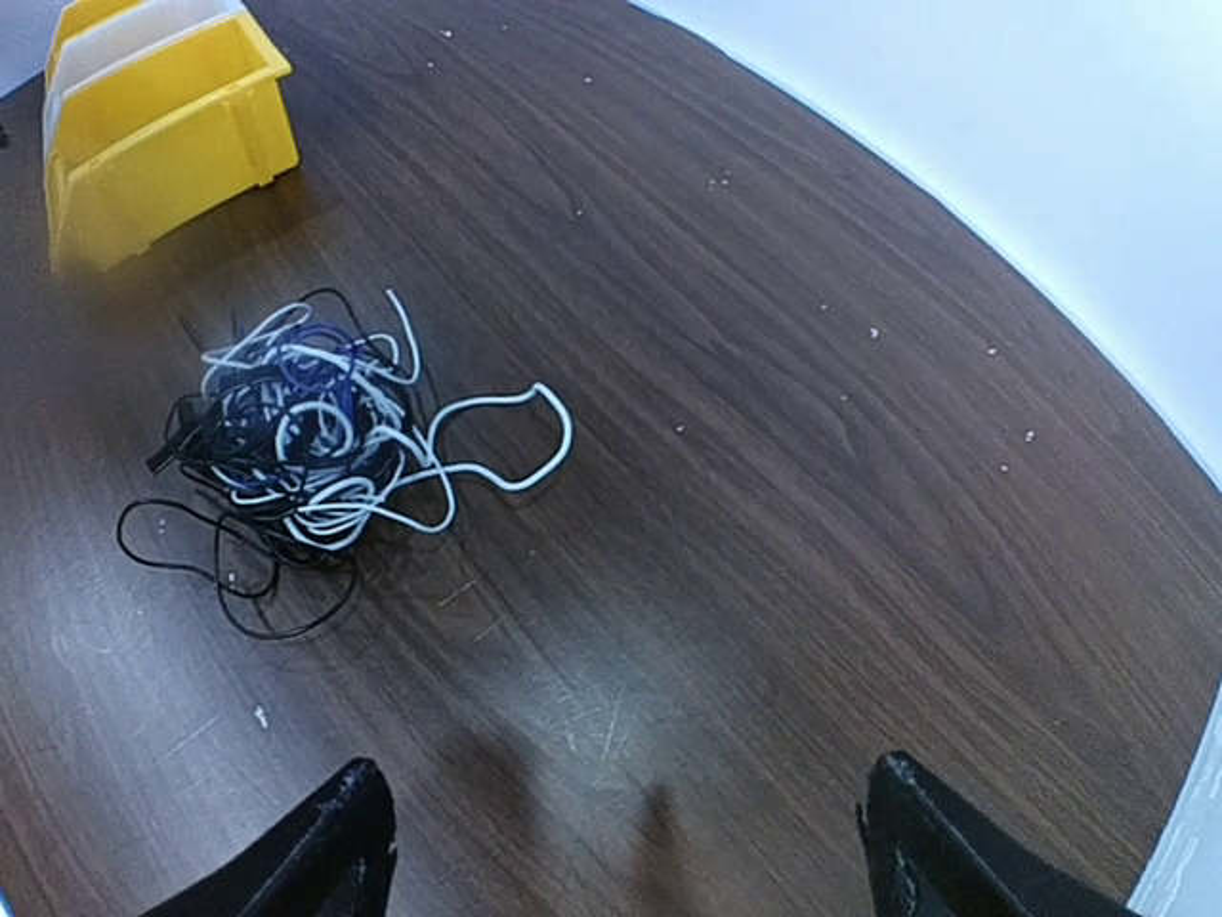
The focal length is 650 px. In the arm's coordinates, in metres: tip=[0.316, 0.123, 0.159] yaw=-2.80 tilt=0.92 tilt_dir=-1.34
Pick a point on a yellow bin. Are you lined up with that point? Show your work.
Yellow bin: pixel (184, 128)
Spot straight below the gripper: (577, 789)
Offset right in the image ≈ -0.233 m
Offset up in the image ≈ 0.295 m
Image right, in the arm's axes = (cos(yaw), sin(yaw)) = (cos(-2.80), sin(-2.80)) = (-0.942, -0.335)
Image up, in the arm's axes = (-sin(yaw), cos(yaw)) = (0.335, -0.942)
Move = offset right × image right + offset up × image up = -0.233 × (-0.942, -0.335) + 0.295 × (0.335, -0.942) = (0.318, -0.200) m
Target = tip + move = (0.316, 0.123) + (0.318, -0.200) = (0.634, -0.077) m
Length of the move = √(0.318² + (-0.200)²) = 0.376 m
Lined up (within 0.02 m)? 0.376 ≥ 0.02, so no
